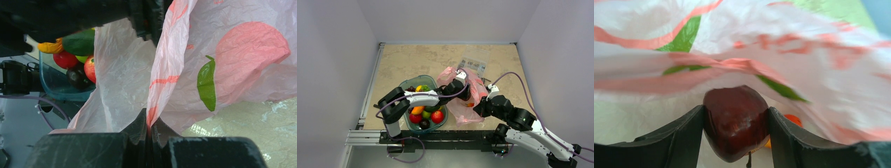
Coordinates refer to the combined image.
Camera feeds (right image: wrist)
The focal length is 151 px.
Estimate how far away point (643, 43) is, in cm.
20.7
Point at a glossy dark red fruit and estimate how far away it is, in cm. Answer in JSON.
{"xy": [735, 122], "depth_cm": 11.6}
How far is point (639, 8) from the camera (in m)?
0.213
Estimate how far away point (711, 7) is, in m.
0.250
